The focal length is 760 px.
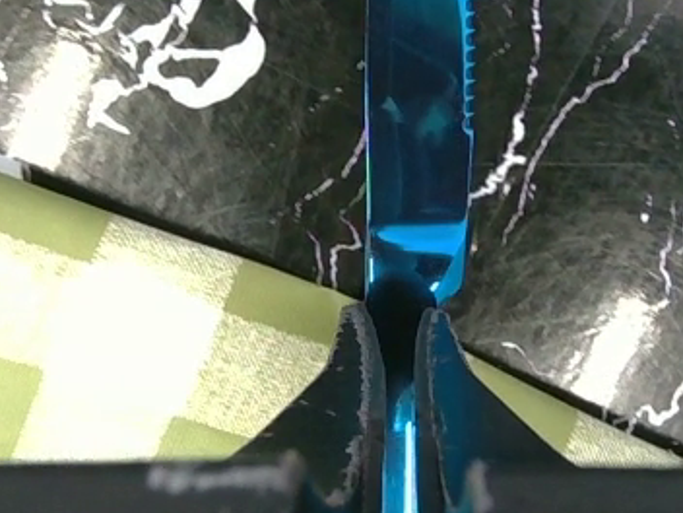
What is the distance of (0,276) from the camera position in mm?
143

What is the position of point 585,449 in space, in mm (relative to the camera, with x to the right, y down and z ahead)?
(49, 39, 152)

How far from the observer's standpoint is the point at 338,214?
0.149 m

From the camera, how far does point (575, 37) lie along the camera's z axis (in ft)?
0.452

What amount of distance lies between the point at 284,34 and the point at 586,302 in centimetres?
8.0

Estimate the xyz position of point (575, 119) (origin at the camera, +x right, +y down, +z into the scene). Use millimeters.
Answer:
(45, -26, 142)

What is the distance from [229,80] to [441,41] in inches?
1.57

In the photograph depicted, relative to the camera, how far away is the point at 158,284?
0.481ft

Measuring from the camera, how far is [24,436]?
156 mm

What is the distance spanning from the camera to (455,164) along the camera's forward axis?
0.137m

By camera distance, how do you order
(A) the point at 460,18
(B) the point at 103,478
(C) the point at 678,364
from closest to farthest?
(B) the point at 103,478 < (A) the point at 460,18 < (C) the point at 678,364

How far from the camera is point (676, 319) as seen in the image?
153 mm

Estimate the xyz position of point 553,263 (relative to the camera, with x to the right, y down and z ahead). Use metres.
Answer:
(0.043, 0.001, 0.150)

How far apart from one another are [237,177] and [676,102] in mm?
86

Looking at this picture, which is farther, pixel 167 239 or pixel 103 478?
pixel 167 239

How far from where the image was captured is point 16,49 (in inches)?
5.60

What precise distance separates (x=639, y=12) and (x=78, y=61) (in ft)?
0.342

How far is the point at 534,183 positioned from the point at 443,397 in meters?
0.062

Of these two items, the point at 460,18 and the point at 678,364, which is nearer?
the point at 460,18

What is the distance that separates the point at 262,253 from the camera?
0.152 metres

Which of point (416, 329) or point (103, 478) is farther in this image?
point (416, 329)

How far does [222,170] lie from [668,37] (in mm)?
88

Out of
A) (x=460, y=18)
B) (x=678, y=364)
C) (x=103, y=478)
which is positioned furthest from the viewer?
(x=678, y=364)
